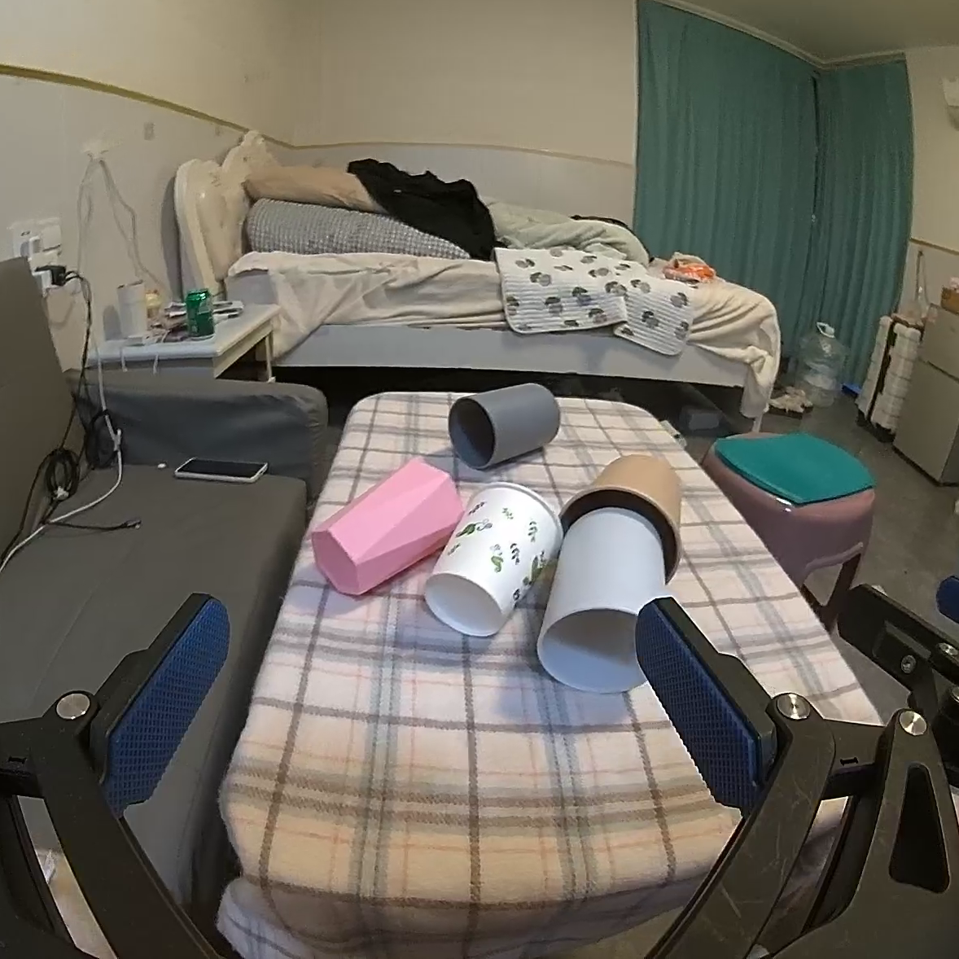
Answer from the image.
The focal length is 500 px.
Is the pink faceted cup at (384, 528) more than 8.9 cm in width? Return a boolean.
False
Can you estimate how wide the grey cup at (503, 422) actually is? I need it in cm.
A gripper closing on the grey cup at (503, 422) needs an opening of about 7.1 cm.
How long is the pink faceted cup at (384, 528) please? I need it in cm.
The true length of the pink faceted cup at (384, 528), not its pixel size, is 11.1 cm.
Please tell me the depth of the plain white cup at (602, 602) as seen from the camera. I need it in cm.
The z-distance from the camera to the plain white cup at (602, 602) is 23.1 cm.
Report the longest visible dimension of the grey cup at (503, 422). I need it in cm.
The overall length of the grey cup at (503, 422) works out to 11.6 cm.
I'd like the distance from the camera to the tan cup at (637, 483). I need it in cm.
Looking through the camera, the tan cup at (637, 483) is about 31.0 cm away.
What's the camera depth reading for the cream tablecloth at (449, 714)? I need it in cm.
The distance between the lens and the cream tablecloth is 24.4 cm.
